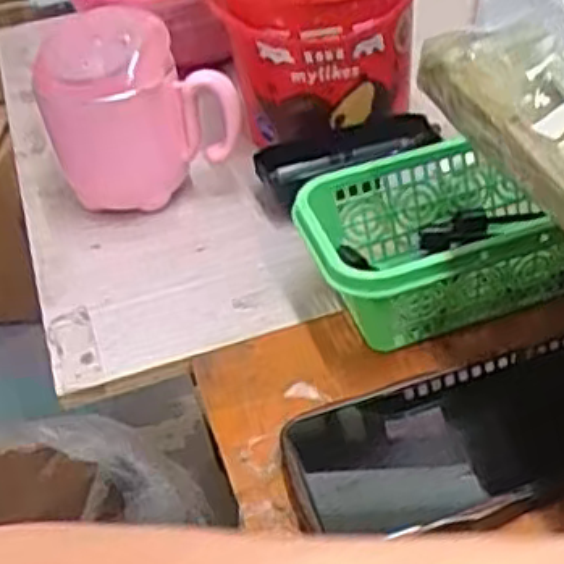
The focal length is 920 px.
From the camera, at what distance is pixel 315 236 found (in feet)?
1.368

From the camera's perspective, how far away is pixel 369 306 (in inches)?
15.94

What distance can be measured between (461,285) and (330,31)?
0.187 metres

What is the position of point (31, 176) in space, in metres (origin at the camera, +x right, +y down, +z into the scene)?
(-0.160, -0.068, 0.615)

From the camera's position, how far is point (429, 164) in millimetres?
469

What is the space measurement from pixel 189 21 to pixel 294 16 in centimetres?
15.5

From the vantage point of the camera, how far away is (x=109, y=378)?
45.8 centimetres

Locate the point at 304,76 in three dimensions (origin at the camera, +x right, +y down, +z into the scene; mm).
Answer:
(13, -120, 540)

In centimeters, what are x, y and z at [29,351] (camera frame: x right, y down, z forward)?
(-45.4, 12.6, 172.6)

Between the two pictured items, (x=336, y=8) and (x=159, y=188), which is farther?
(x=159, y=188)

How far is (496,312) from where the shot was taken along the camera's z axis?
1.448 feet

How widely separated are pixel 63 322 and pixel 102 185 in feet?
0.347

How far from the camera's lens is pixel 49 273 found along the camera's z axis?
533 mm

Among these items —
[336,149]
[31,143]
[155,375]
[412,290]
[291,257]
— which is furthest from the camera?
[31,143]

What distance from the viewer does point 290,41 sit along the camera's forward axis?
52.9cm

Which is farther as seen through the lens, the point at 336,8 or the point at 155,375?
the point at 336,8

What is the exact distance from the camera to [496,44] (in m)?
0.367

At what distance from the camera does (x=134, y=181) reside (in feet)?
1.824

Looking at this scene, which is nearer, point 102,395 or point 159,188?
point 102,395

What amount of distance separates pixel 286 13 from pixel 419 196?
5.08 inches

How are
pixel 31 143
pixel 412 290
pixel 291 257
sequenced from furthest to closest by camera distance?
pixel 31 143, pixel 291 257, pixel 412 290

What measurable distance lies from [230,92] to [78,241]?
12.3 centimetres
